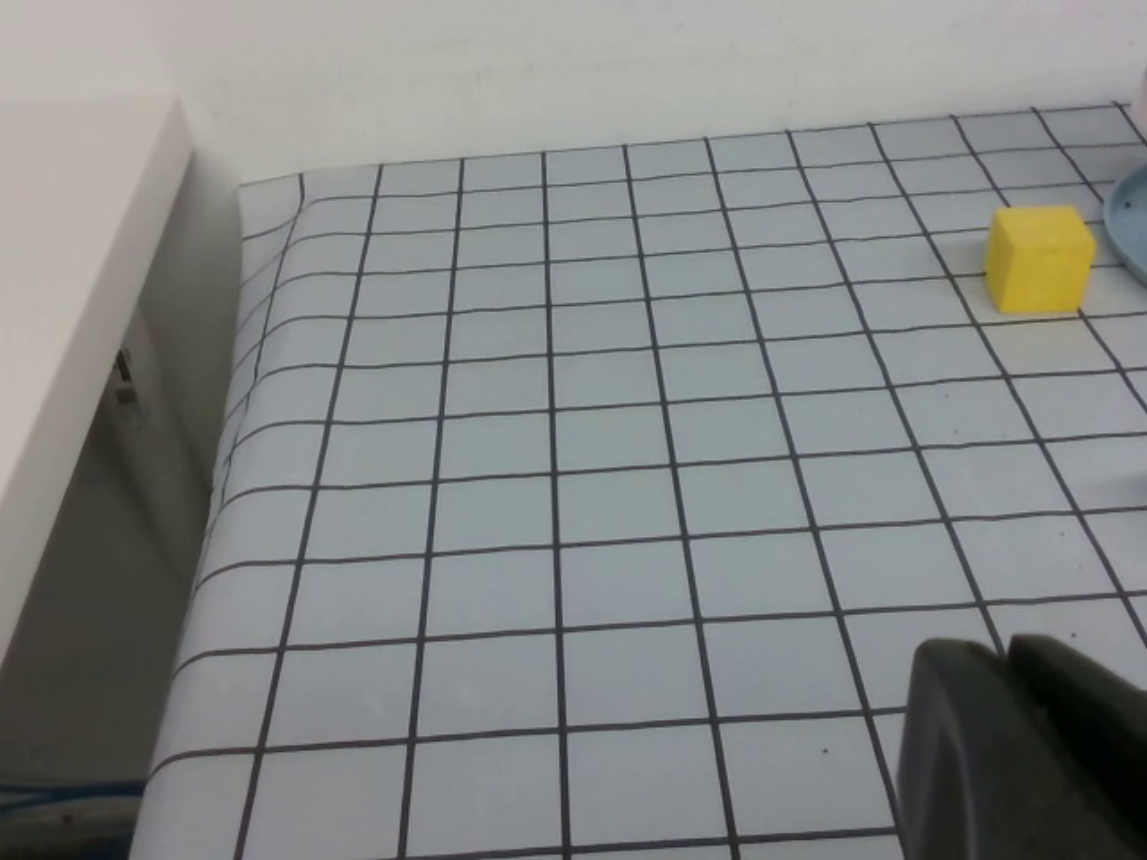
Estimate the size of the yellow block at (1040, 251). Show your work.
Physical span ≈ 4.7 cm
Endpoints: (1040, 208), (1040, 310)
Span in pixels = 310 - 208 = 102 px
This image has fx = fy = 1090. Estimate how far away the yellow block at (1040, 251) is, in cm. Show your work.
Distance from the camera = focal length · physical span / span in pixels = 1090 · 4.7 / 102 = 50.2 cm
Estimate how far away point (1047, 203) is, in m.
0.577
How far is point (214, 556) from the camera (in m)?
0.407
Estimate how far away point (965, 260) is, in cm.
53.8
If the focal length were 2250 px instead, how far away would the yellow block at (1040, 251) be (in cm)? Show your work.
Distance from the camera = focal length · physical span / span in pixels = 2250 · 4.7 / 102 = 103.7 cm
